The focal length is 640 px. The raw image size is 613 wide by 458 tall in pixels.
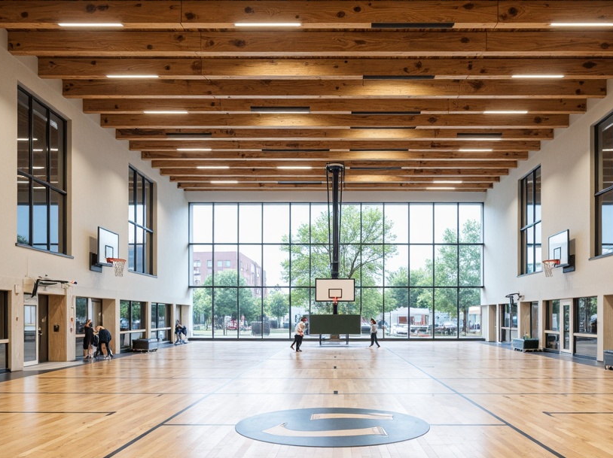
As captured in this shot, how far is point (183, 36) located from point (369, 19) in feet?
14.0

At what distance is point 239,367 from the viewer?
1673 centimetres

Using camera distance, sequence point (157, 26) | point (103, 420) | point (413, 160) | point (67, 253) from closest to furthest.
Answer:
point (103, 420)
point (157, 26)
point (67, 253)
point (413, 160)

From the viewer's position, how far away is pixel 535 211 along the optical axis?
24355 millimetres

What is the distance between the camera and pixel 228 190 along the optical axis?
3266cm

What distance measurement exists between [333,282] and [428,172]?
641cm

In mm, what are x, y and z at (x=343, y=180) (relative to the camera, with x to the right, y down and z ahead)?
(1615, -2074, 27430)

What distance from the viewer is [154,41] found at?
1395 centimetres

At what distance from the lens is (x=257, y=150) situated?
22.7 metres

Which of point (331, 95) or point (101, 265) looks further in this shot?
point (101, 265)

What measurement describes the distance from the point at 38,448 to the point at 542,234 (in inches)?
780

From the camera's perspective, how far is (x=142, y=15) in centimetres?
1244

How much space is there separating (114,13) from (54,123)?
6286mm

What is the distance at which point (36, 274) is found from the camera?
53.1 ft

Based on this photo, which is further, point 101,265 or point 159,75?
point 101,265

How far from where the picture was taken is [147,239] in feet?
87.2

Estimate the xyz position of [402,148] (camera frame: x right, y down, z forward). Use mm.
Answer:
(3467, -2903, 22892)

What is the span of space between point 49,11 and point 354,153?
12984 millimetres

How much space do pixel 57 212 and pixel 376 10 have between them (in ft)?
35.3

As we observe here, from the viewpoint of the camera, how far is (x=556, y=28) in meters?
13.7

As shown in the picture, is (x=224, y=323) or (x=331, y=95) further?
(x=224, y=323)

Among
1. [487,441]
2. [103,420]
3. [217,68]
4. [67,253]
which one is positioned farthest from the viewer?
[67,253]

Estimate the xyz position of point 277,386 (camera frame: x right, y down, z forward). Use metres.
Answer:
(-0.55, 3.03, 12.27)
